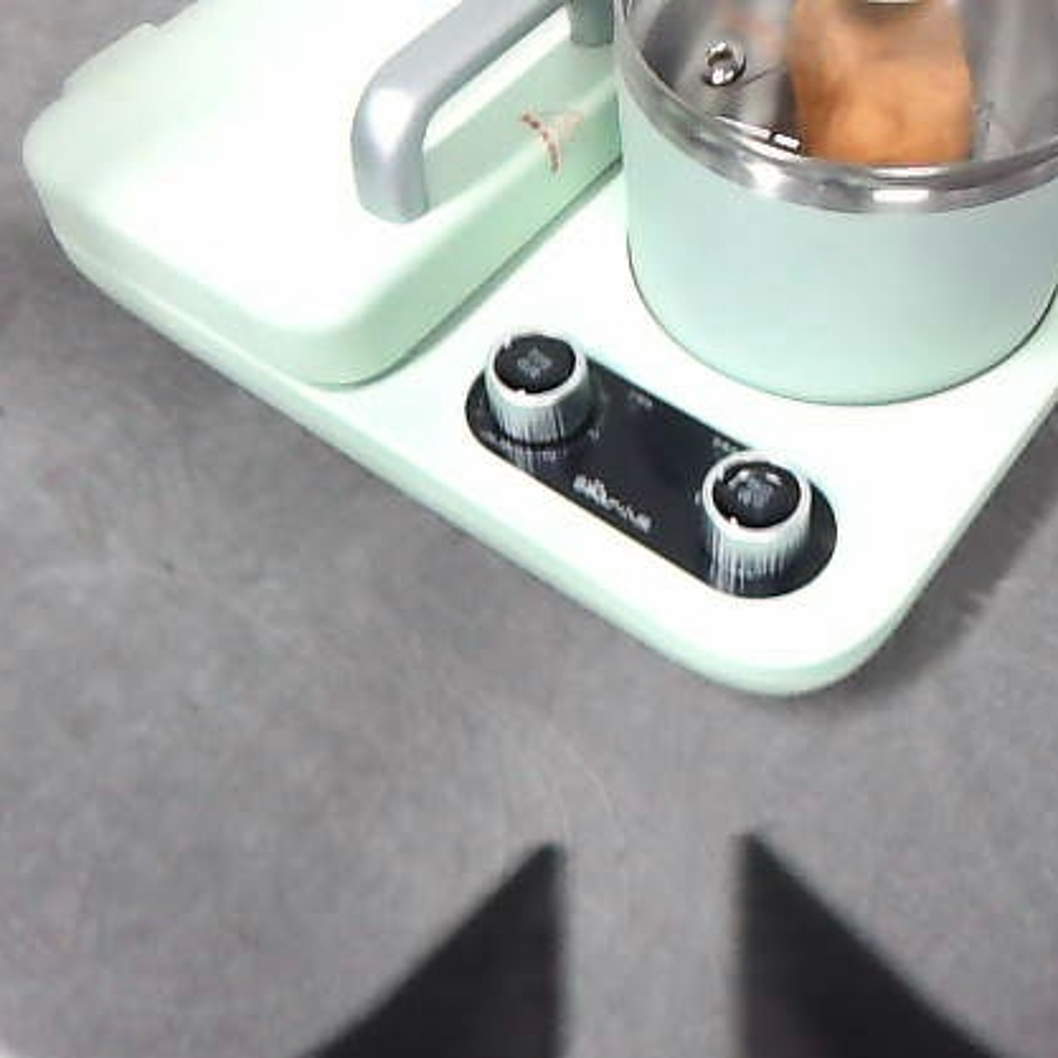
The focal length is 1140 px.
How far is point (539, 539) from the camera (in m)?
0.35
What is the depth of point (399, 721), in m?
0.38
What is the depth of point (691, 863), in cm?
35.8
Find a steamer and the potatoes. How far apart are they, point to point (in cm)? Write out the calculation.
Steamer: pixel (853, 267), depth: about 32.5 cm
Potatoes: pixel (881, 90), depth: about 33.5 cm
Gap across the image: about 5.5 cm
Depth gap = 33.5 - 32.5 = 1.0 cm
Straight-line distance = sqrt(gap across the image^2 + depth gap^2) = sqrt(5.5^2 + 1.0^2) = 5.6 cm
